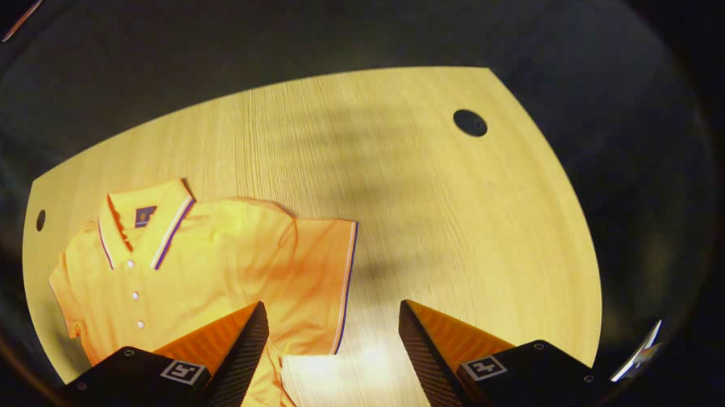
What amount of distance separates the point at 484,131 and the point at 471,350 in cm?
33.3

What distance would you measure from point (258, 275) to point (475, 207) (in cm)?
25.6

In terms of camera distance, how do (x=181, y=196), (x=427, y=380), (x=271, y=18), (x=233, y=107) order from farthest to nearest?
(x=233, y=107)
(x=181, y=196)
(x=271, y=18)
(x=427, y=380)

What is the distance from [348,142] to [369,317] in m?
0.23

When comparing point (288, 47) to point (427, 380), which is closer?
point (427, 380)

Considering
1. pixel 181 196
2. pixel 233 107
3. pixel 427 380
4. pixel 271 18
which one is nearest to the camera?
pixel 427 380

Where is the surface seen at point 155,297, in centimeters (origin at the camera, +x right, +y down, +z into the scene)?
(-23.7, 12.9, 21.1)

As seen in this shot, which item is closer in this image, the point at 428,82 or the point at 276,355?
the point at 276,355

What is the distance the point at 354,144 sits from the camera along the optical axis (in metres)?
0.31

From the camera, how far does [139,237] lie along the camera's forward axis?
22.9 centimetres

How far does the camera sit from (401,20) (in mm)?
245

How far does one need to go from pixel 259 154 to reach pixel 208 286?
0.19 m

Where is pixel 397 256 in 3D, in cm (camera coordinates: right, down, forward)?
(3.7, 6.1, 26.0)

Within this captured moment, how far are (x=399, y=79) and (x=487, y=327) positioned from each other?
0.40 metres

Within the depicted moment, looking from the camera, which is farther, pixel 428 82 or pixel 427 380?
pixel 428 82

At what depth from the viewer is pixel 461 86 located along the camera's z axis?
14.18 inches

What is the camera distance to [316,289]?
24.0 centimetres

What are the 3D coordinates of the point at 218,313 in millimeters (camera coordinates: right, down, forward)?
(-147, 134, 219)

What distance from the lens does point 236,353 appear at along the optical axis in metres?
0.08

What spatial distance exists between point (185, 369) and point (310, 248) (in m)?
0.20

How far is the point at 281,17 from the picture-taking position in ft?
0.68

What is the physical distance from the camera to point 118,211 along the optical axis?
9.33 inches

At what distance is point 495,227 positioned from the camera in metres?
0.28
